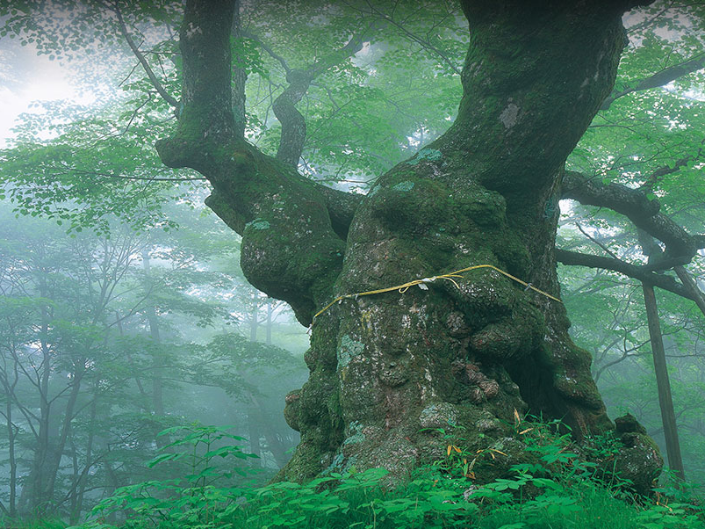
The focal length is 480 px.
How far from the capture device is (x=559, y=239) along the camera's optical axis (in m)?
11.8

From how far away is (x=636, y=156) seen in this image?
9.40 metres

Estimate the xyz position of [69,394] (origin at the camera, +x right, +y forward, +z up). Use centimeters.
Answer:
(-844, 1548, -393)

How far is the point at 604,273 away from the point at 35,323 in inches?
641

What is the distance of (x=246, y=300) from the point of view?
19.2m

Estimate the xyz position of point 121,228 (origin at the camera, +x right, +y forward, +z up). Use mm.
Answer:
(-7806, 17382, 1253)

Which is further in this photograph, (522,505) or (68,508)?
(68,508)

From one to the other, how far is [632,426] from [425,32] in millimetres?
6437

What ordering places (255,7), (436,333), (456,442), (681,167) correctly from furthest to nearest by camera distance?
(255,7), (681,167), (436,333), (456,442)

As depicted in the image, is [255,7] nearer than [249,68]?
No

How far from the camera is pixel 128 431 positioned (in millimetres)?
13430

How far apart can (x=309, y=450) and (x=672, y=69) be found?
27.0 feet

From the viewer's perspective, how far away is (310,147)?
814cm

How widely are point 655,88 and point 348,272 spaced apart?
26.9ft

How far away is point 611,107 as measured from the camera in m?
7.04

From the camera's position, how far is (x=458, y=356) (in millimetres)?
3221

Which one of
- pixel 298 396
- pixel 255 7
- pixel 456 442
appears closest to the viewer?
pixel 456 442

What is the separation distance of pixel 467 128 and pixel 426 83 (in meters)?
7.38

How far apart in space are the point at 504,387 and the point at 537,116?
6.82ft

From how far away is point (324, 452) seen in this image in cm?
337

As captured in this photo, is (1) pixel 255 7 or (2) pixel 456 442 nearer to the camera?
(2) pixel 456 442

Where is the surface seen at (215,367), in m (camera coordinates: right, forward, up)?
(-4.36, 16.17, -3.34)

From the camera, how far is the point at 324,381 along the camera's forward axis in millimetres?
3575
